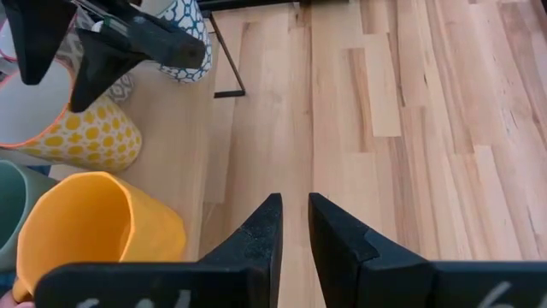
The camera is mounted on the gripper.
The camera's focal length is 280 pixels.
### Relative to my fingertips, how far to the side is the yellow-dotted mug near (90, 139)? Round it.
0.17 metres left.

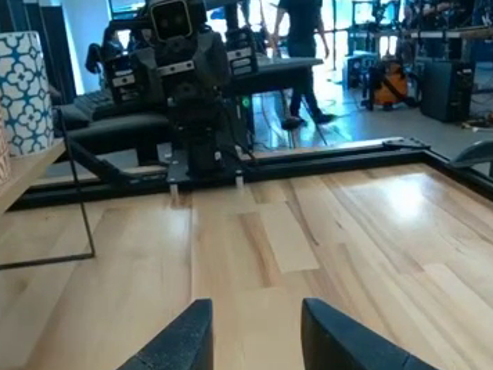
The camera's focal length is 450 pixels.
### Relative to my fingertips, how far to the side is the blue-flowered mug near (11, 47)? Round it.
0.19 metres left.

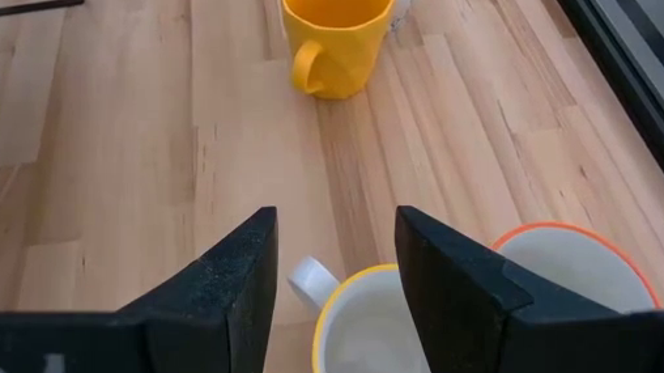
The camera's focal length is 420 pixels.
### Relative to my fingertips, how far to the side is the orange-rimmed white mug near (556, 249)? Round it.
0.12 metres right.

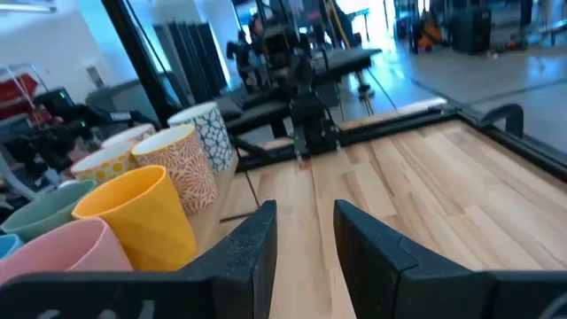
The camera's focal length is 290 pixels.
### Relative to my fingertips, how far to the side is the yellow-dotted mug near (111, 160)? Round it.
0.22 metres left.

